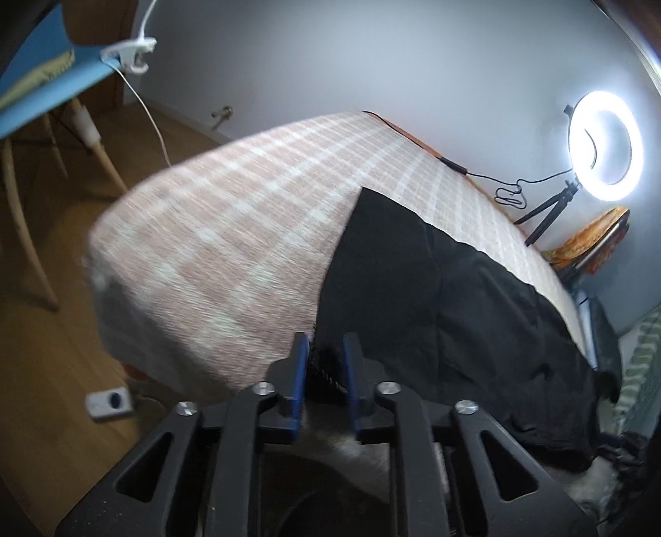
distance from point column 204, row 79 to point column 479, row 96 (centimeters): 86.0
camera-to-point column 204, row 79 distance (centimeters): 62.8
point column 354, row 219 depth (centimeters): 20.4
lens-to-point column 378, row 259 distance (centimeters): 18.2
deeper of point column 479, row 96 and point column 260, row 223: point column 479, row 96
